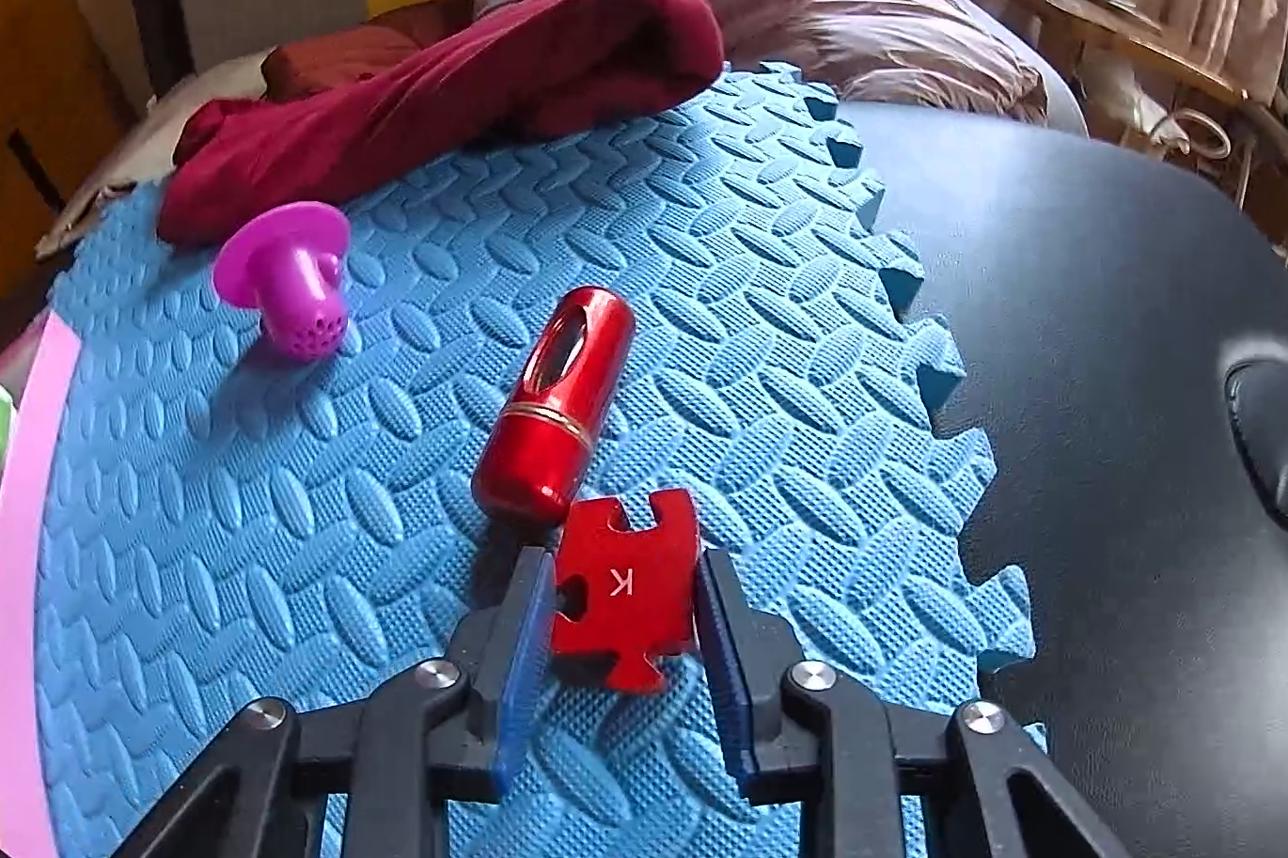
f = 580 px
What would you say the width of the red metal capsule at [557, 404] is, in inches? Maybe 1.0 inches.
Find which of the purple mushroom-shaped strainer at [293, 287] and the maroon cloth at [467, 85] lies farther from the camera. The maroon cloth, by depth.
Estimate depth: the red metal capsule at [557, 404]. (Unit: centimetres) I'd estimate 14.6 centimetres.
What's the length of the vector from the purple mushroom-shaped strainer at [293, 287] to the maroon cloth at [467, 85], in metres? approx 0.118 metres
